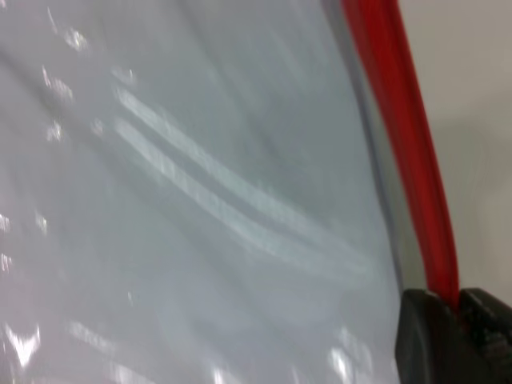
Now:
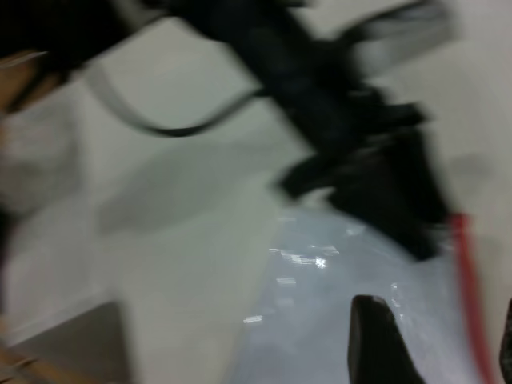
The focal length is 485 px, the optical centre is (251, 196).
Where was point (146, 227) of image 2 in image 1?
out of view
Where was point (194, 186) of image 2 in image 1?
out of view
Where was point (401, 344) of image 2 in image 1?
on the gripper
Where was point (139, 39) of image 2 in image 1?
out of view
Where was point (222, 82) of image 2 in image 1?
out of view
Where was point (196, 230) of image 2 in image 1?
out of view
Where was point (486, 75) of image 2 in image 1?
out of view
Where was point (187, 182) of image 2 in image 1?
out of view
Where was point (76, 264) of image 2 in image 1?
out of view
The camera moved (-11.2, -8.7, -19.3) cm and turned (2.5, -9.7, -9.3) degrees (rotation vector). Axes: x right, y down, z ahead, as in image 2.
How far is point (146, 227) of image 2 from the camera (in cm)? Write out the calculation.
Same point in image 1: out of view, so can't triangulate
Depth by eye ≈ 56.3 cm
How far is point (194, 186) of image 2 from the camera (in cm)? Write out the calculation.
Same point in image 1: out of view, so can't triangulate
Depth by eye ≈ 56.4 cm
